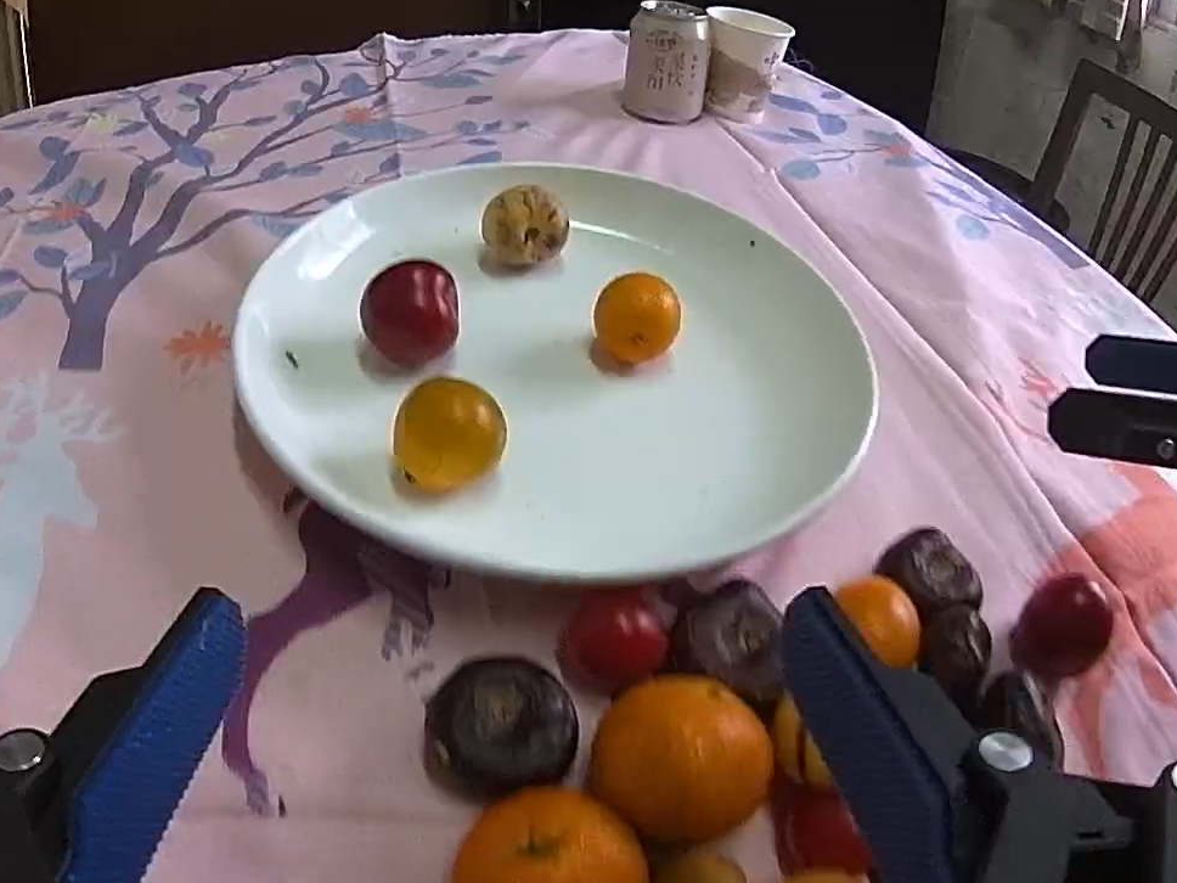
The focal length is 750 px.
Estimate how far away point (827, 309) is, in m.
0.315
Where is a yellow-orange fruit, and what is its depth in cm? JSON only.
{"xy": [450, 436], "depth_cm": 24.3}
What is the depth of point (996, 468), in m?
0.282
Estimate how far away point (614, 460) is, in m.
0.274
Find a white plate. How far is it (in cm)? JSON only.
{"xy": [766, 281], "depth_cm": 34.4}
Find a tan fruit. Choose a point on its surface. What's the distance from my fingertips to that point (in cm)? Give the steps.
Where the fingertips would meet: pixel (509, 595), depth ≈ 13.1 cm
Tan fruit: pixel (525, 226), depth ≈ 34.2 cm
Forward = object depth - fingertip depth = 34.2 - 13.1 = 21.1 cm
Right of the fingertips ≈ 0.7 cm
Down from the fingertips ≈ -11.5 cm
Straight-line distance = √(forward² + right² + down²) = √(21.1² + 0.7² + (-11.5)²) = 24.0 cm
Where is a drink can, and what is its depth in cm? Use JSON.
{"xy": [665, 62], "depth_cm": 52.2}
